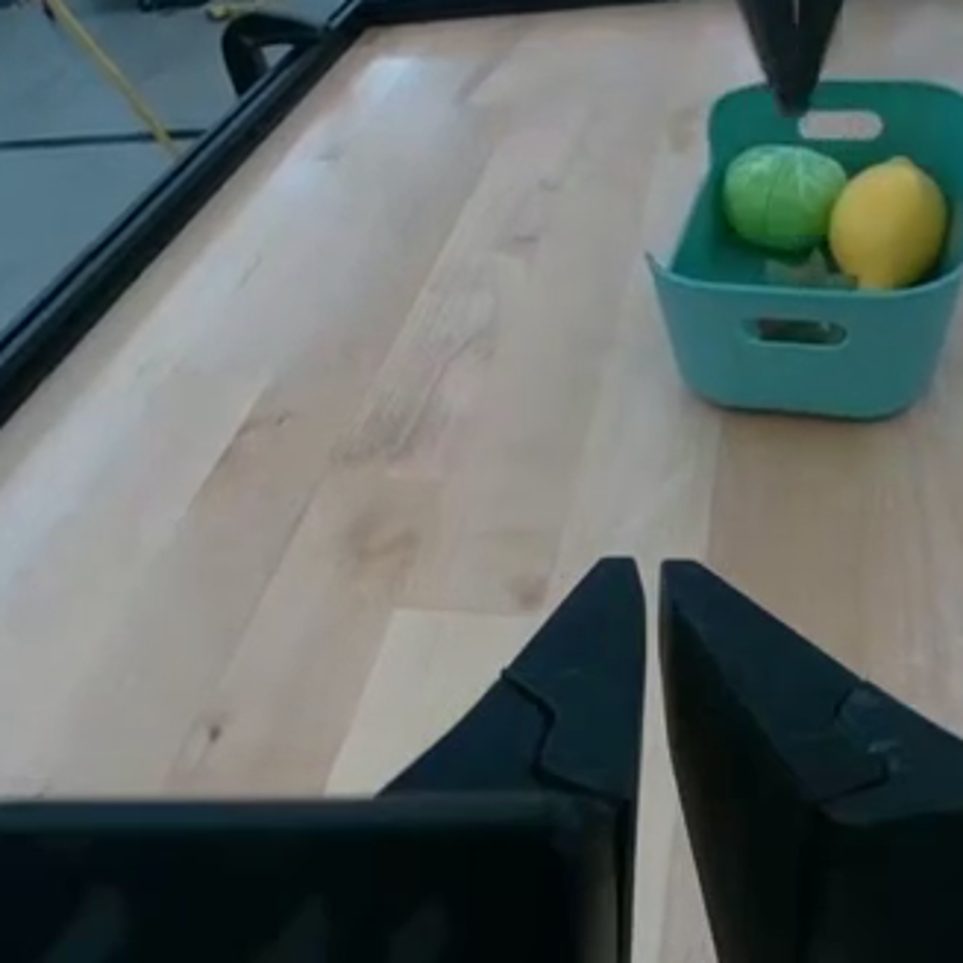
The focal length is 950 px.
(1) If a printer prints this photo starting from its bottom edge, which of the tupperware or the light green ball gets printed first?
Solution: The tupperware
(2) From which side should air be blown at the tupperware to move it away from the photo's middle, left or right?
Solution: Left
